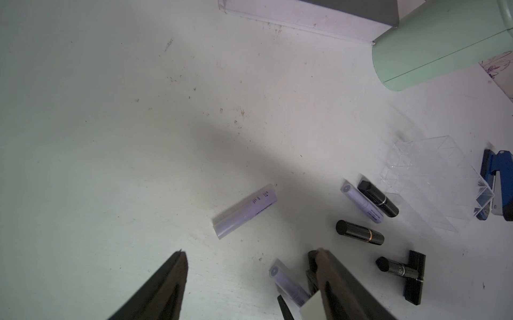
Q1. What's the straight-line gap from fingertip to the lilac tube at <260, 202> in centimetres?
A1. 12cm

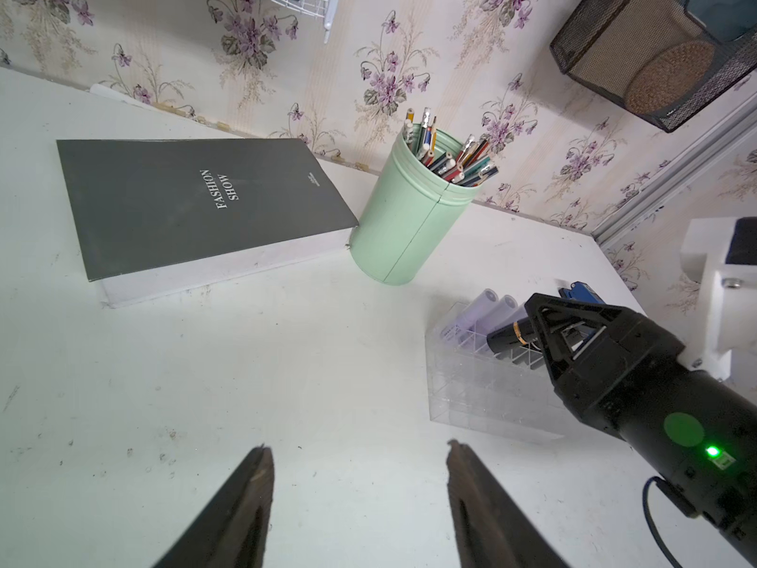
Q2. What's the straight-line gap from fingertip to the dark grey book in centimetres?
A2. 30cm

